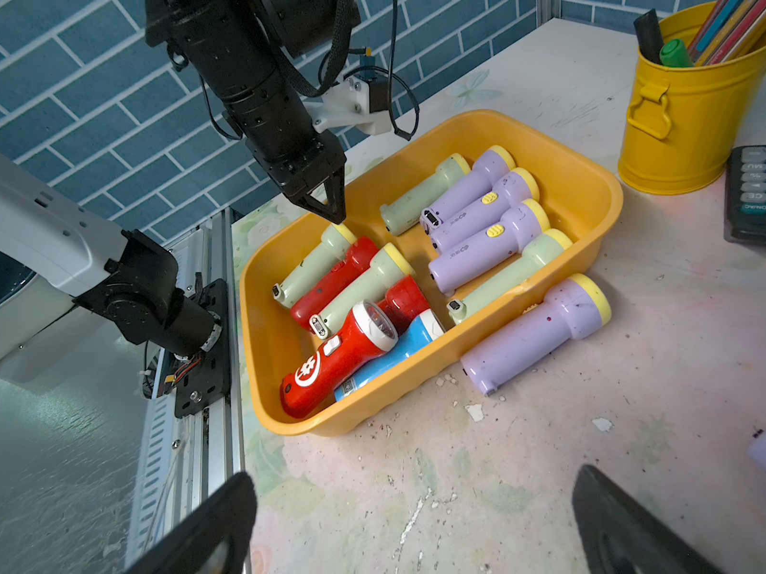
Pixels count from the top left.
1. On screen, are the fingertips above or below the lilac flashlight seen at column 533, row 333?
The fingertips appear below the lilac flashlight seen at column 533, row 333 in the photo.
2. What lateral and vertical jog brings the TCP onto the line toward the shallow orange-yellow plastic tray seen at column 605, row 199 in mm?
165 millimetres right and 36 millimetres up in the gripper's frame.
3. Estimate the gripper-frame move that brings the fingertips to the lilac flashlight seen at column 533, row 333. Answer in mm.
The hand-frame displacement from the fingertips to the lilac flashlight seen at column 533, row 333 is 101 millimetres right, 52 millimetres down and 159 millimetres forward.
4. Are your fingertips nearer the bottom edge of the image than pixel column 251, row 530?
No.
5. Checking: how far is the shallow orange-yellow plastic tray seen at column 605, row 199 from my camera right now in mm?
Approximately 269 millimetres.
